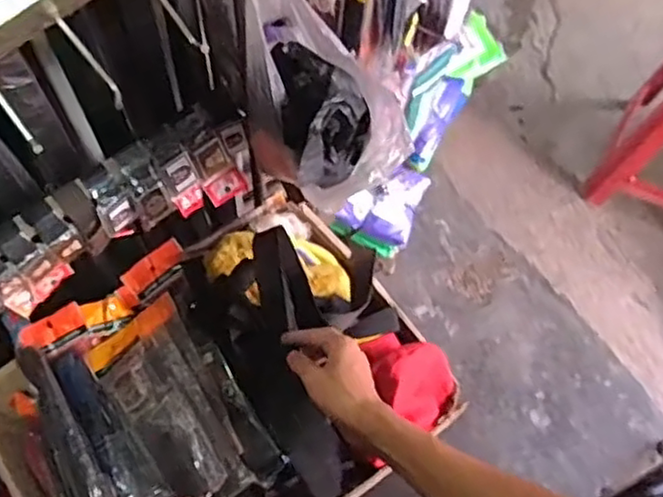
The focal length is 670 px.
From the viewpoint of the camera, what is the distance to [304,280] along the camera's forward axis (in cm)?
80.8

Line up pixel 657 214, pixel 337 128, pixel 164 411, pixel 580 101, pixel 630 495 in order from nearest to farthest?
pixel 337 128, pixel 164 411, pixel 630 495, pixel 657 214, pixel 580 101

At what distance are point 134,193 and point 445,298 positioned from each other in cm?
103.1

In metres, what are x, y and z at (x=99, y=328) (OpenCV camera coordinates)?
(-0.305, 0.106, 0.840)

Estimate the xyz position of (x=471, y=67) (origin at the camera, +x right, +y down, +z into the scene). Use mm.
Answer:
(355, -468, 1837)

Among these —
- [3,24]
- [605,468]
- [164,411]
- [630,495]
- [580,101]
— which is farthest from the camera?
[580,101]

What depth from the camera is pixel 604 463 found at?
1.511 metres

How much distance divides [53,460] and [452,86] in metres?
1.319

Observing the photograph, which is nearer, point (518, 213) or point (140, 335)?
point (140, 335)

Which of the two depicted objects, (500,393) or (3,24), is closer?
(3,24)

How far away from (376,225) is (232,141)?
0.786m

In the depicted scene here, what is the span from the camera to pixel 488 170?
1.795 meters

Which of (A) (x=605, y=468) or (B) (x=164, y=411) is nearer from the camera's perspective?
(B) (x=164, y=411)

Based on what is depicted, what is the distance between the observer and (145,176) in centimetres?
75.4

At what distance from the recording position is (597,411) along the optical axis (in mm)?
1566

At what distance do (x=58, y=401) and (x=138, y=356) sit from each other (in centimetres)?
10.7

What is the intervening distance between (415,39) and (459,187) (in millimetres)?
579

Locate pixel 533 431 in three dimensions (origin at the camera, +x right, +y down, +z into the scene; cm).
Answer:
(44.6, 41.6, 155.0)

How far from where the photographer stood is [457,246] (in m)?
1.695

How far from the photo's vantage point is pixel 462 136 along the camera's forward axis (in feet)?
5.783

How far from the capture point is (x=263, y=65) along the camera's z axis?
62.9 cm

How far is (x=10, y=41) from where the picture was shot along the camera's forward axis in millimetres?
468

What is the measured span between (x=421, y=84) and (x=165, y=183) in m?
0.644
